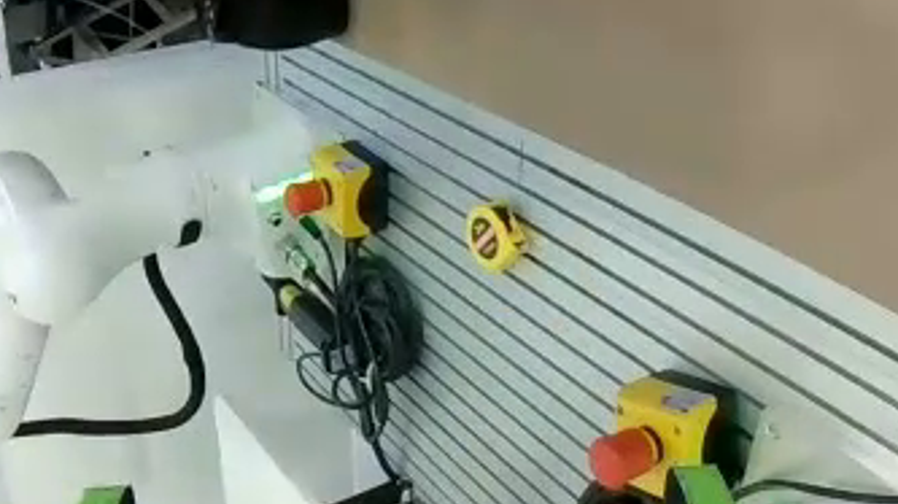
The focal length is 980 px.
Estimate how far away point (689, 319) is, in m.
0.699
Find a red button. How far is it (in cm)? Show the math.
Location: (629, 454)
Endpoints: (590, 469), (658, 450)
Span in pixels = √((658 − 590)² + (469 − 450)²) = 71 px
Real span ≈ 5.0 cm
Depth = focal length × real span / span in pixels = 980 × 5.0 / 71 = 69.0 cm
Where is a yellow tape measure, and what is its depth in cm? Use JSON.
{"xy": [497, 238], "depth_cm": 85.8}
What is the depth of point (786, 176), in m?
0.429
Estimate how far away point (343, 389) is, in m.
1.205
